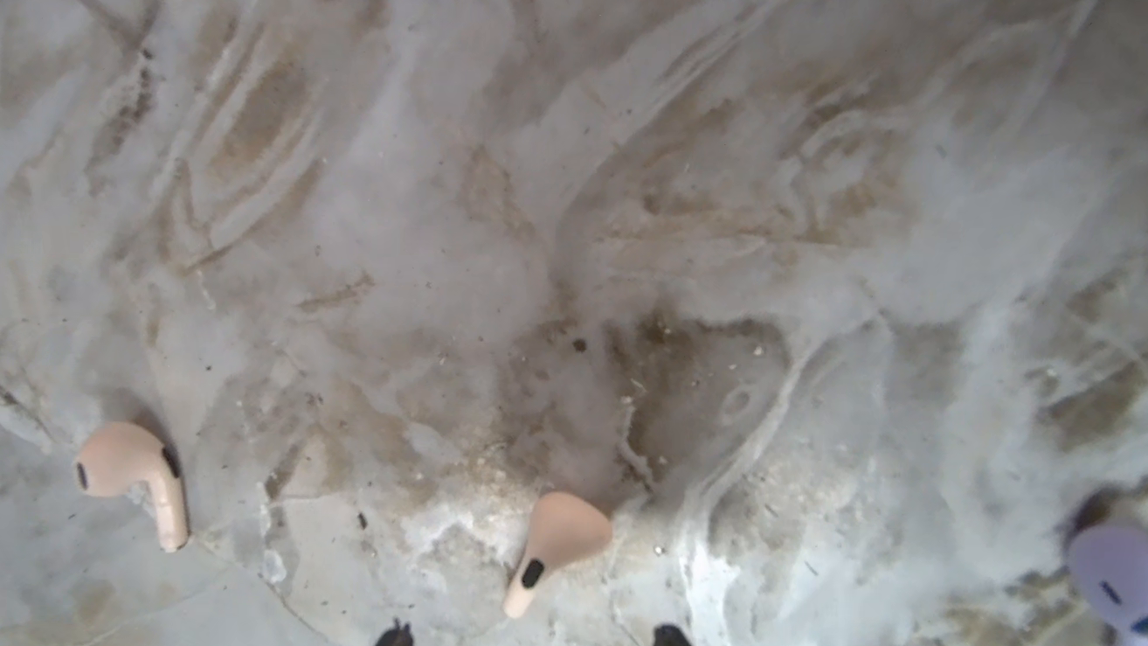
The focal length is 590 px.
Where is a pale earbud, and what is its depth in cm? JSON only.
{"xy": [122, 455], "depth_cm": 13.1}
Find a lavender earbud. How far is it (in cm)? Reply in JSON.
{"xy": [1124, 573], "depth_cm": 9.9}
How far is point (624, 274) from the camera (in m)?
0.113
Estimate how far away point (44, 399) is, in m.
0.145
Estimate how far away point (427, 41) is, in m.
0.110
